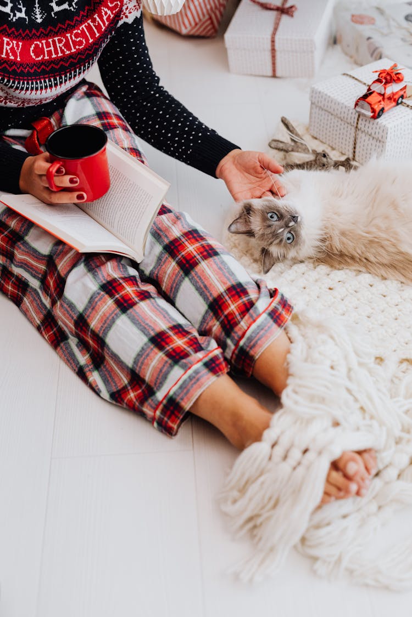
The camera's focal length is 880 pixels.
Estimate how far from the lens the red toy car ornament is.
Approx. 1.68 m.

Please tell me how long the red toy car ornament is.
Approx. 0.11 m.

